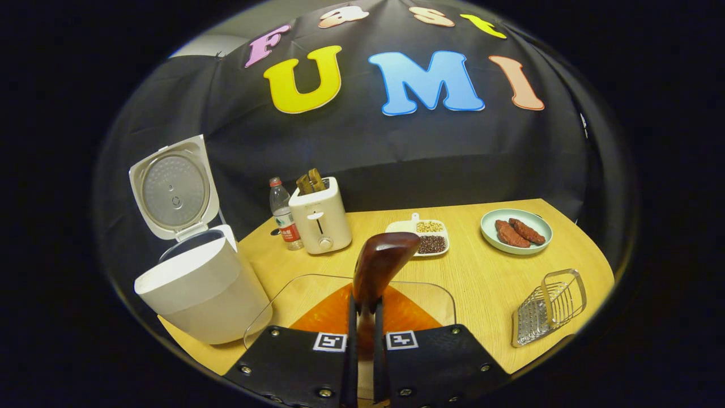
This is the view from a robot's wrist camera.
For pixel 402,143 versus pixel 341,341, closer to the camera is pixel 341,341.
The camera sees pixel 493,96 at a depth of 37.7 centimeters.
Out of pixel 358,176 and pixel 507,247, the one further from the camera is pixel 358,176.
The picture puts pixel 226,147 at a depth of 60.8 centimeters.
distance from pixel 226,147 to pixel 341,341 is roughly 90.6 centimeters
